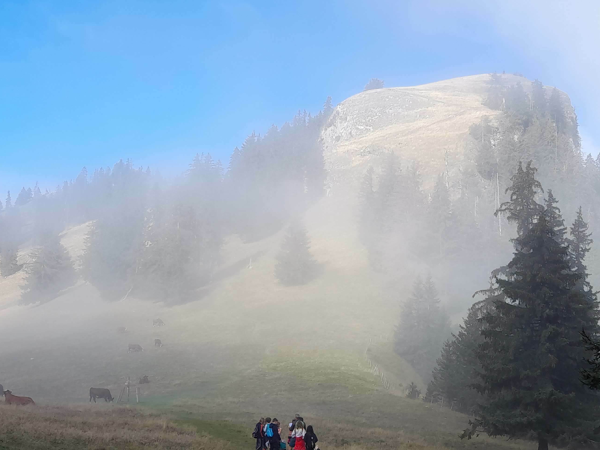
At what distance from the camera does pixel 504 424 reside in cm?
2682

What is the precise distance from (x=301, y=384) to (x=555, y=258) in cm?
2873

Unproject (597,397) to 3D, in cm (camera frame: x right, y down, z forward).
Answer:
(1594, 931, 2746)

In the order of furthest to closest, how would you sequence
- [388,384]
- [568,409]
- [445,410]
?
[388,384] → [445,410] → [568,409]

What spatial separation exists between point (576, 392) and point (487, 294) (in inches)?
1873

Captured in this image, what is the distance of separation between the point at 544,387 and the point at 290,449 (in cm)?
1419

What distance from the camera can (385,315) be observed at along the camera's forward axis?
77.2 meters

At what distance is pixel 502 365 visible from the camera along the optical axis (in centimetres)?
2766

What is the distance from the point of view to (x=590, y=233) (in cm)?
6039

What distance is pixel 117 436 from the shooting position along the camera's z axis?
818 inches

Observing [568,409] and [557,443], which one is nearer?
[568,409]

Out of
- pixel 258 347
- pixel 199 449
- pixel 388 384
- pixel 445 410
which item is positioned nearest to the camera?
pixel 199 449

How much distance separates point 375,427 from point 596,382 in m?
25.5

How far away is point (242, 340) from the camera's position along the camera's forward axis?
67497 millimetres

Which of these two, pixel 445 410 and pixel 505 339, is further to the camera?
pixel 445 410

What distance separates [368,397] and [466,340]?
418 inches

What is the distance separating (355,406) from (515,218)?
2004 cm

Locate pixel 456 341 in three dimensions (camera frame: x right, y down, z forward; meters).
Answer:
(13.25, 9.97, 43.46)

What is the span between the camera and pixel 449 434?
3316 cm

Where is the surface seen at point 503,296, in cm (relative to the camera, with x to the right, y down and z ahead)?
(1572, 561, 3996)

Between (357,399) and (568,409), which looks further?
(357,399)

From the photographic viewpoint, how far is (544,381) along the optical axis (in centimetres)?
2734

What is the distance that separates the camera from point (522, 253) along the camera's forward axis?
3116cm
